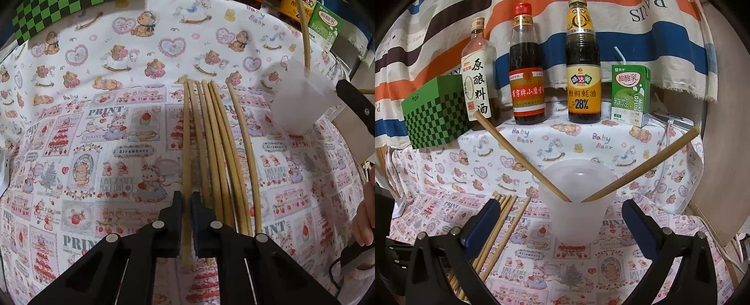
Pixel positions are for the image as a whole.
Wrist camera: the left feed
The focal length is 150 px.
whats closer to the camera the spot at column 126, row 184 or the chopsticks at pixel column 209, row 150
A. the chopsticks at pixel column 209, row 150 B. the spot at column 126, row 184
B. the spot at column 126, row 184
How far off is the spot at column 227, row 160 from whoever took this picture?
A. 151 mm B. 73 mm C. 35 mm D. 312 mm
A. 151 mm
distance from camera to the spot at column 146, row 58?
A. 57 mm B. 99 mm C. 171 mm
C. 171 mm
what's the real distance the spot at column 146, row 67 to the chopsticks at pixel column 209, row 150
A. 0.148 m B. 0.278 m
A. 0.148 m
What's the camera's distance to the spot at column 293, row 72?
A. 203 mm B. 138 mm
B. 138 mm
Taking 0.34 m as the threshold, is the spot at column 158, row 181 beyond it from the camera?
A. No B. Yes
A. No
